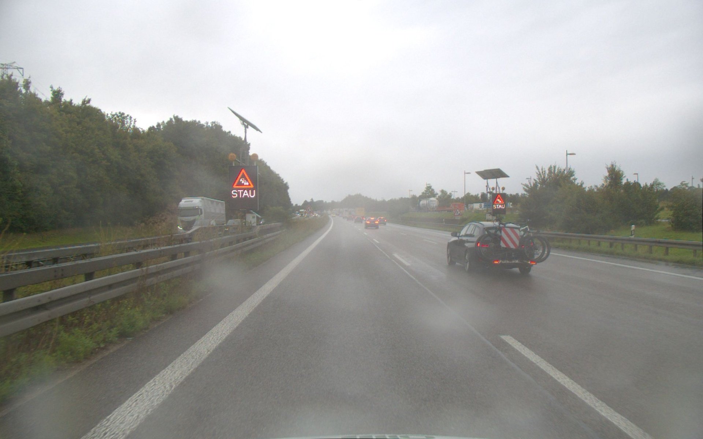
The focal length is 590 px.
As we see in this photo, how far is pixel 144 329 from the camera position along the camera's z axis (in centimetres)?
774

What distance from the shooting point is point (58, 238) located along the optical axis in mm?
54560

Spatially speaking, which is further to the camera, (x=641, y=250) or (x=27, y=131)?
(x=27, y=131)

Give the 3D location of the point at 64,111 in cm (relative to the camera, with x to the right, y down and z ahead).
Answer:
(-3509, -1196, 7098)

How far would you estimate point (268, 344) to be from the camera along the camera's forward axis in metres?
7.37

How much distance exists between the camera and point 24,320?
5898 millimetres

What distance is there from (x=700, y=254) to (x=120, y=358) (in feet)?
86.9

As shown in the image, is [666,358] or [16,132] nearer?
[666,358]

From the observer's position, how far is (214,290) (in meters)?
12.1

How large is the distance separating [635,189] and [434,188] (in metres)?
32.2

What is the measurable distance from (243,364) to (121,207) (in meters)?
70.9

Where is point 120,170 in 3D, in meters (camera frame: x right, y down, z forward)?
(-29.50, -5.44, 73.71)

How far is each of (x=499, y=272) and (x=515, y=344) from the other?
286 inches

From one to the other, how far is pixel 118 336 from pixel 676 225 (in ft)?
114

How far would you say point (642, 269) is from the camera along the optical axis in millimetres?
18867

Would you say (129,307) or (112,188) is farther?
(112,188)

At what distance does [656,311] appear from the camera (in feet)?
33.5

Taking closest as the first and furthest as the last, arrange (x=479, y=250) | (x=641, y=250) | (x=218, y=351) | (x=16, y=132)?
(x=218, y=351) < (x=479, y=250) < (x=641, y=250) < (x=16, y=132)

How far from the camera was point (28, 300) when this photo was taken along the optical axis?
6.07 metres

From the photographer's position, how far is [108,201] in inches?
2647

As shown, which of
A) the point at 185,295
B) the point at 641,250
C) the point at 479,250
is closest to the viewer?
the point at 185,295

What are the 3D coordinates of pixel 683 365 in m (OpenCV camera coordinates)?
(3.54, 1.55, 6.43)

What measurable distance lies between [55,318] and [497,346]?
513 centimetres
